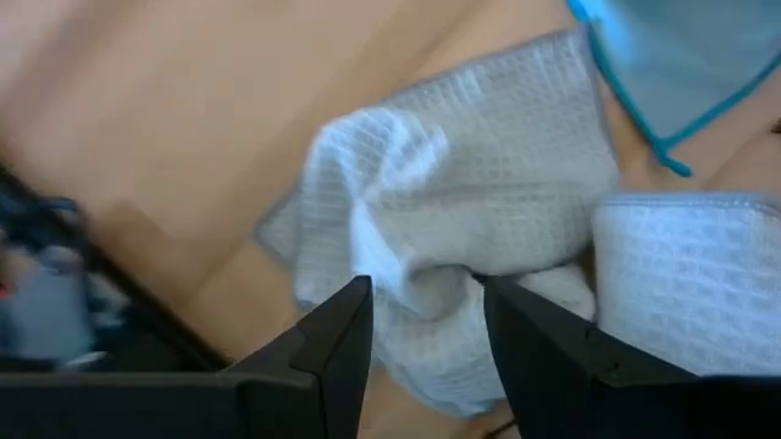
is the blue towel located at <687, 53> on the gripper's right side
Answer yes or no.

Yes

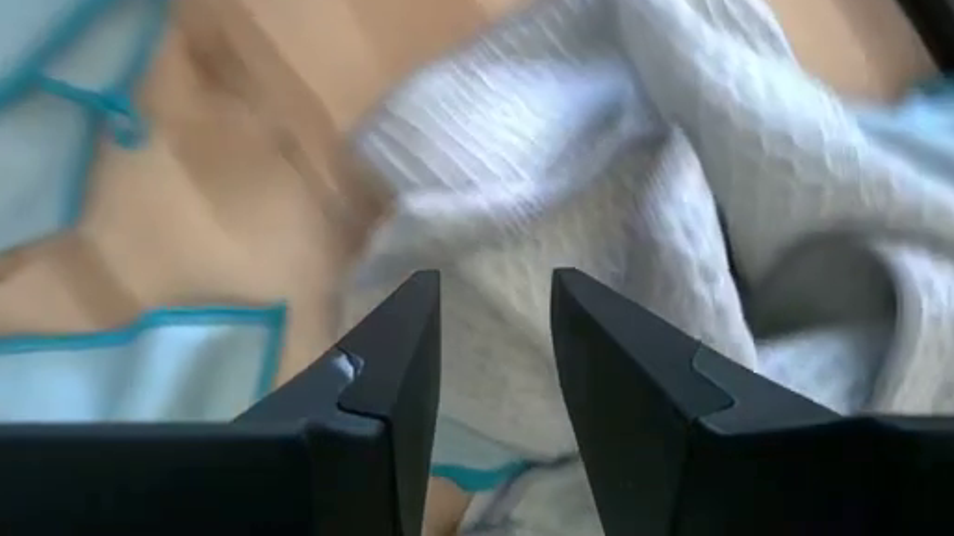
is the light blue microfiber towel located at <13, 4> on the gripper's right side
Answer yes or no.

No

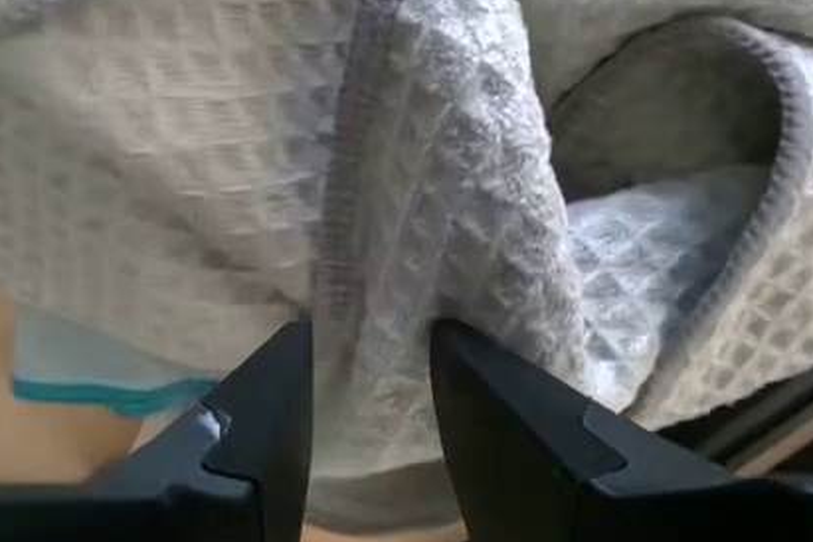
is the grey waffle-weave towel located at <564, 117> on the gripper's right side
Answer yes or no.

Yes

